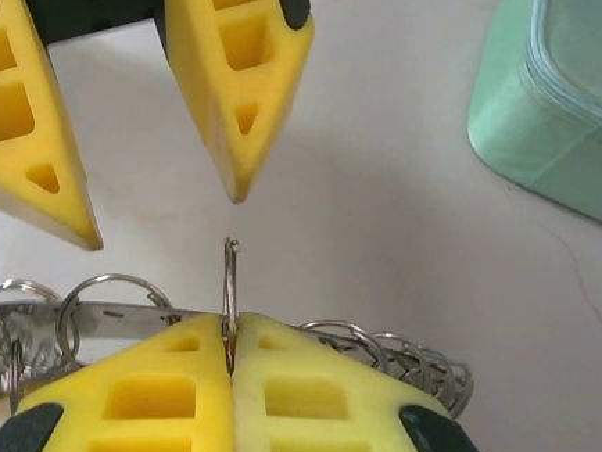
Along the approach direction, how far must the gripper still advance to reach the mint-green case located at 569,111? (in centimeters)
22.7 cm.
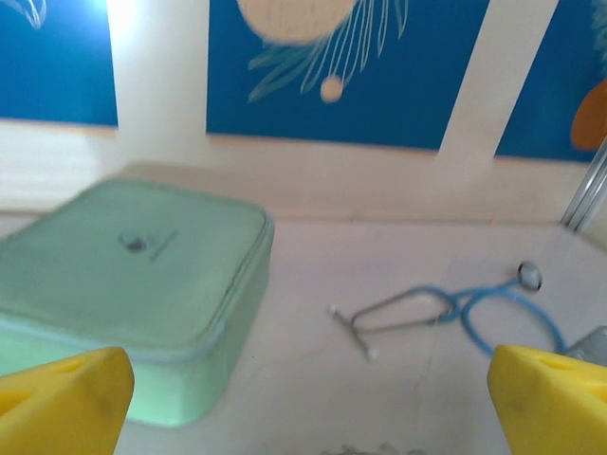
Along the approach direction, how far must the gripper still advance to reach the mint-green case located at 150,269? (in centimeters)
21.6 cm.
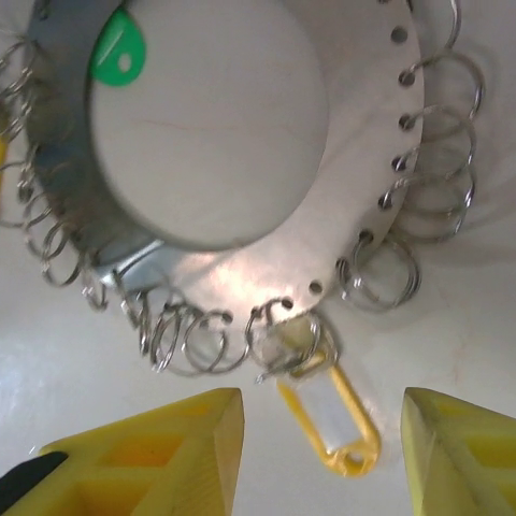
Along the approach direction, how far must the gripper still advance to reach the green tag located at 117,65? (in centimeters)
8.4 cm.
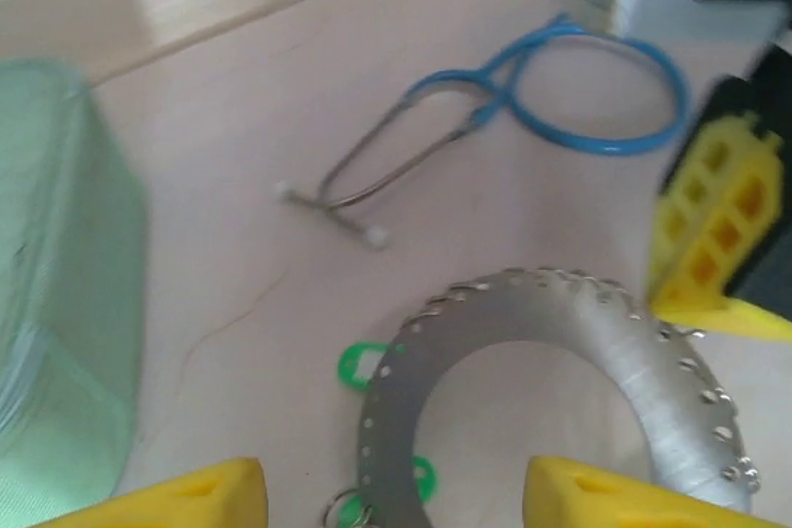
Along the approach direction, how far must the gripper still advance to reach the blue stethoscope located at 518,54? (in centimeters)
40.5 cm.
